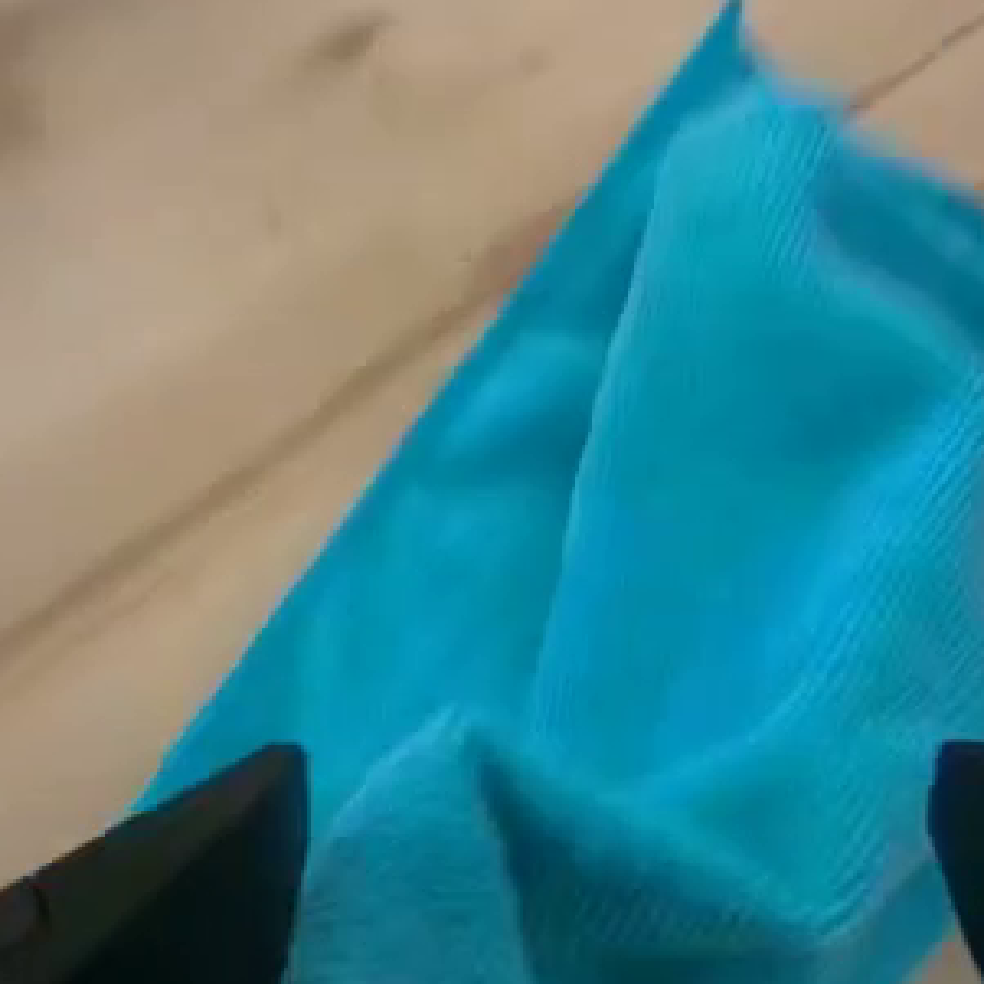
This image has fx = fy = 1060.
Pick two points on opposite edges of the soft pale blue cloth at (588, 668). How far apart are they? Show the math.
True size ≈ 12.6 cm
Endpoints: (363, 500), (939, 932)
Size in pixels = √((939 − 363)² + (932 − 500)²) = 720 px
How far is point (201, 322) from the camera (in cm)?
20.3
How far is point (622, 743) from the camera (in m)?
0.16
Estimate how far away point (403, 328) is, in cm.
21.0
